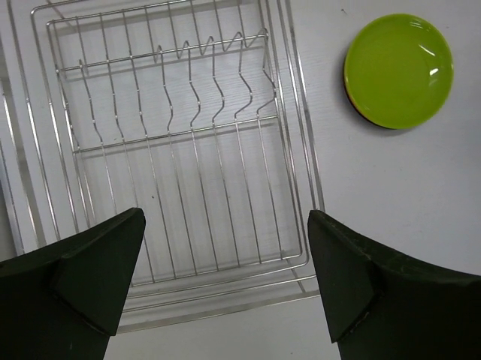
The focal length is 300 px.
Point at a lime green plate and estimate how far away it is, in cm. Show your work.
Position in the image: (398, 69)
Edges: (358, 111), (439, 31)
Apparent size = √((439 − 358)² + (111 − 31)²) = 114 px
Real size ≈ 15.2 cm
Distance = focal length × real size / apparent size = 300 × 15.2 / 114 = 40.0 cm
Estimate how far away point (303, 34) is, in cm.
40.9
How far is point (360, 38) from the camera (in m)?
0.39
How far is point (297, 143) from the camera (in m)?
0.42
